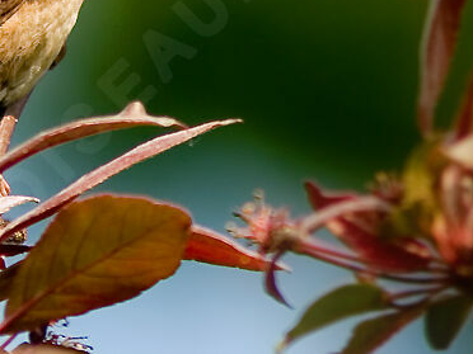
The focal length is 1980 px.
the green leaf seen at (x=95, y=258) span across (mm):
21
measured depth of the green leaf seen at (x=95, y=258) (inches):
14.8
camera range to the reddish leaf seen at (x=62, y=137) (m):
0.383
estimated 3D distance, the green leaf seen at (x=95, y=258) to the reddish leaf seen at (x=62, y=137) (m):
0.024
